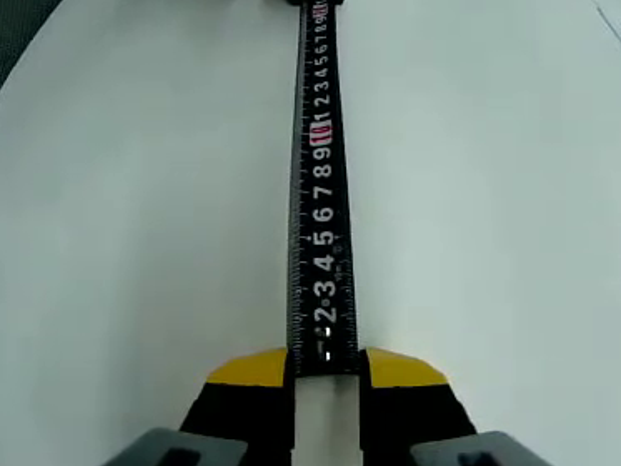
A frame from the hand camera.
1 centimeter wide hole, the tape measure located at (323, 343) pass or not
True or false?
False
